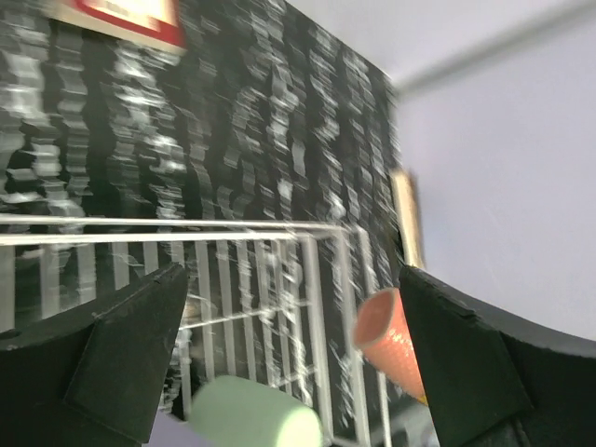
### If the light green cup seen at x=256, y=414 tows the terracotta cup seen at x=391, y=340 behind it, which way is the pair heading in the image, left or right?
Left

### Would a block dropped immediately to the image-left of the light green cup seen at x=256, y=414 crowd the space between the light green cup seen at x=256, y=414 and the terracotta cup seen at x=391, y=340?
No

